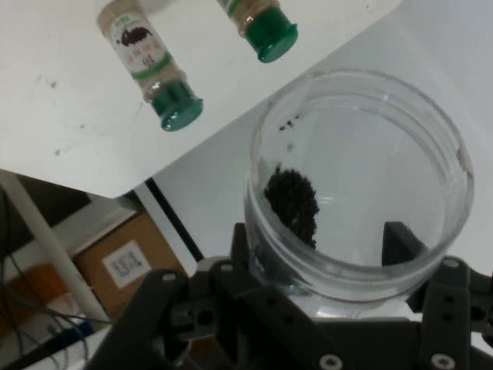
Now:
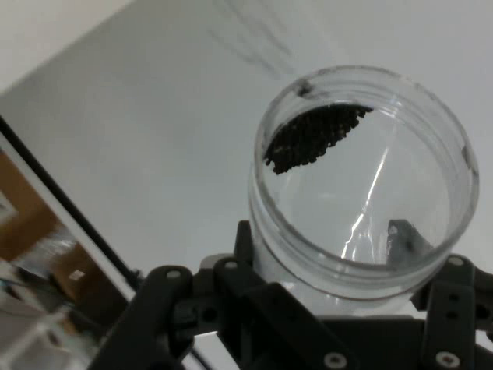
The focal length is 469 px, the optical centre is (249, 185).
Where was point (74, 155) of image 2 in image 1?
[211, 220]
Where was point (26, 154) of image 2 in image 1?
[175, 219]
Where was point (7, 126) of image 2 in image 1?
[161, 193]
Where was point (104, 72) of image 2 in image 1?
[245, 146]
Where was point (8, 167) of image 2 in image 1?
[151, 227]
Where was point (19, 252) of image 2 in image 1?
hidden
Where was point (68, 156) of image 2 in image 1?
[207, 221]
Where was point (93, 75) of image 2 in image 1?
[235, 148]
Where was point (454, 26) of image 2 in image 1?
out of view
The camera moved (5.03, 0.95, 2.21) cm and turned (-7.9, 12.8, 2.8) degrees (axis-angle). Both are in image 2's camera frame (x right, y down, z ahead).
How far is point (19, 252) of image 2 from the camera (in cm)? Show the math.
Match in image 1: hidden, so can't triangulate
Estimated depth ≈ 116.6 cm
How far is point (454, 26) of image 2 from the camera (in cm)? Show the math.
Match in image 1: out of view, so can't triangulate
Estimated depth ≈ 80.7 cm
